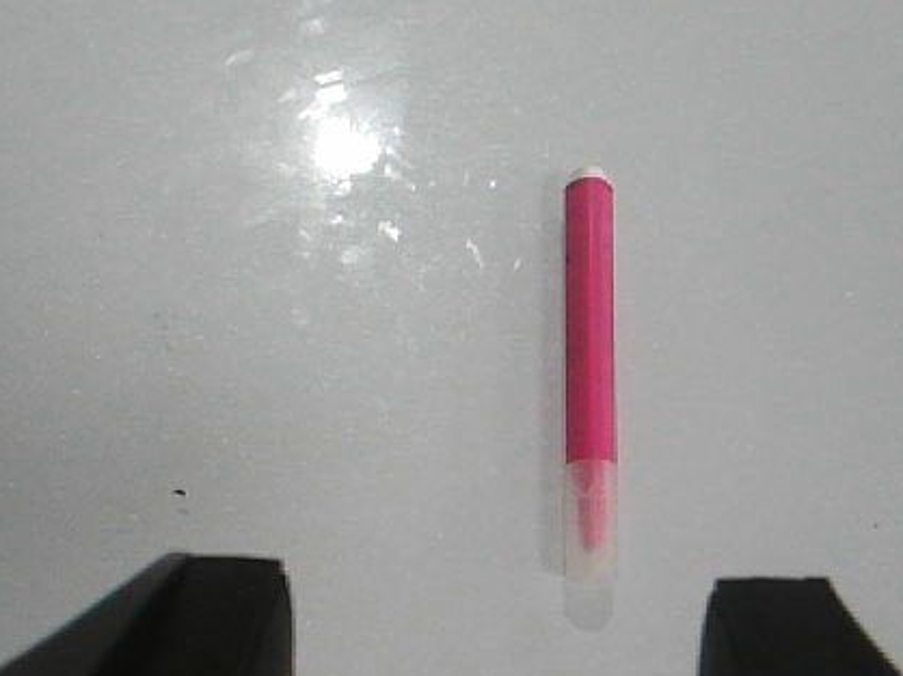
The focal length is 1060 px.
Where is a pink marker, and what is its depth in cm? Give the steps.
Pixel: (588, 493)
Endpoints: (590, 167), (590, 579)
Apparent size = 579 - 167 = 412 px
Physical size ~ 12.9 cm
Depth = focal length * physical size / apparent size = 1060 * 12.9 / 412 = 33.2 cm
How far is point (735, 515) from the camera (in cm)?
32.7
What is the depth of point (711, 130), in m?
0.365
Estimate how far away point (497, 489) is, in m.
0.321
